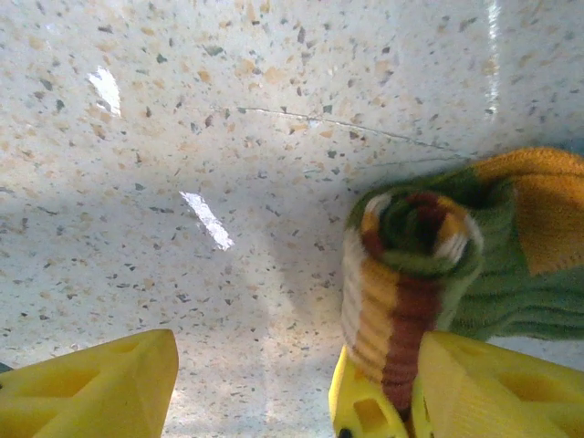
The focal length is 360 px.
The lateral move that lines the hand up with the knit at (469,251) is 45 mm to the right.
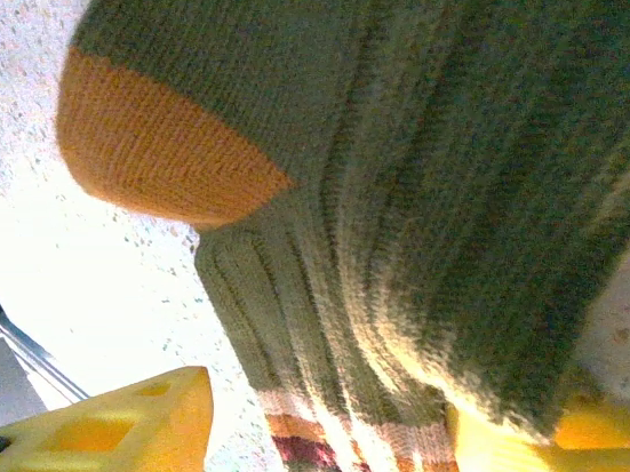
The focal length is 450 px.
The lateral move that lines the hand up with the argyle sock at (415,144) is 11 mm to the right.
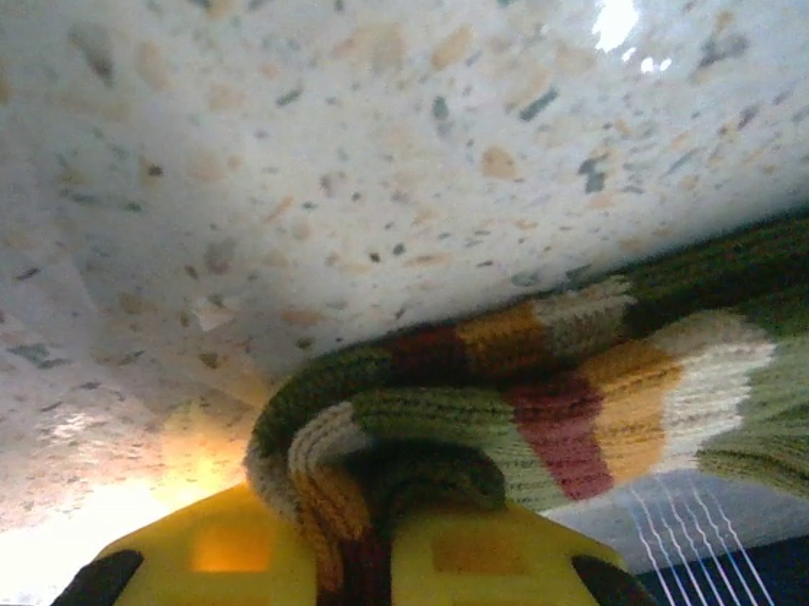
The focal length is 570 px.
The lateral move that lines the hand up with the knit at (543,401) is 22 mm to the right.
